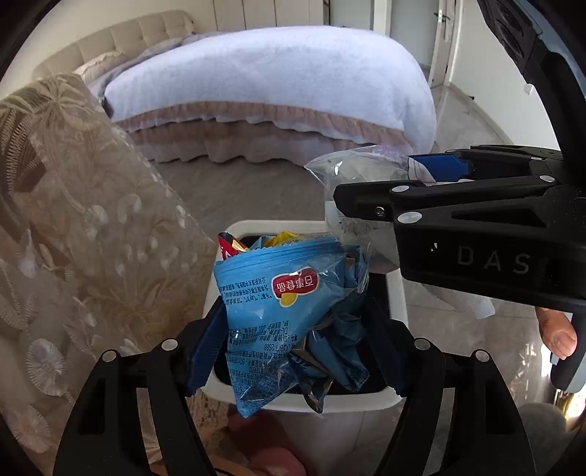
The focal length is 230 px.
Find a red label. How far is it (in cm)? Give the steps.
Position in the image: (304, 281)
Edges: (272, 290), (318, 277)
Size in the image = sqrt((318 - 272)**2 + (290 - 277)**2) = 48 px
Actual size ~ 2.0 cm
Depth = focal length * actual size / size in the image = 230 * 2.0 / 48 = 9.6 cm
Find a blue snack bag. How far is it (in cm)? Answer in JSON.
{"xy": [277, 291], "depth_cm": 9.2}
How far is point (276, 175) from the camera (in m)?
0.758
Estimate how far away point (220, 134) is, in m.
0.701
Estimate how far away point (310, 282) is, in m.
0.091
